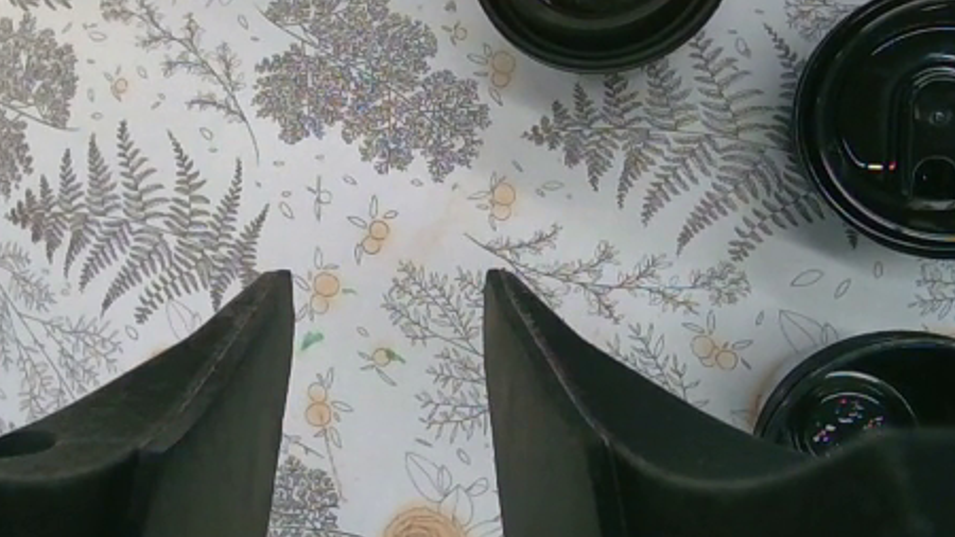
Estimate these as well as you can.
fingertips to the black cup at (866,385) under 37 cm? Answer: yep
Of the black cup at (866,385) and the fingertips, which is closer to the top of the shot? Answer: The fingertips are nearer the top of the shot than the black cup at (866,385).
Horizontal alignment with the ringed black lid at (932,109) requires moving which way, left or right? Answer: Hmm, right.
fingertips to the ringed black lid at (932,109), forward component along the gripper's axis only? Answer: 11.5 cm more.
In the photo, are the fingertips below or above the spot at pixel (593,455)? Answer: In the photo, the fingertips are above the spot at pixel (593,455).
